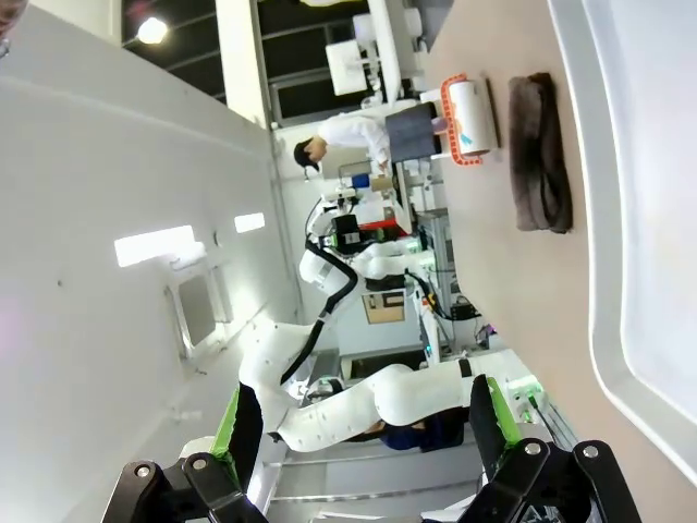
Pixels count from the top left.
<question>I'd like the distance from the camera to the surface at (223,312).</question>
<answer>142.9 in</answer>
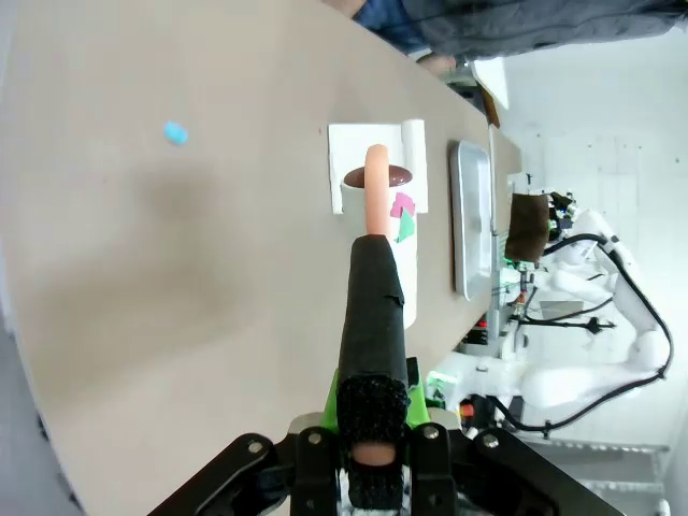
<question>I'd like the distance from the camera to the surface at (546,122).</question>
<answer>128.0 in</answer>
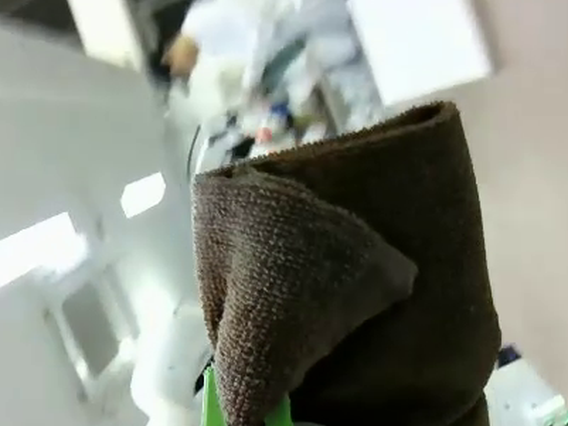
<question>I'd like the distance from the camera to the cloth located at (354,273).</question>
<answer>4.8 in</answer>
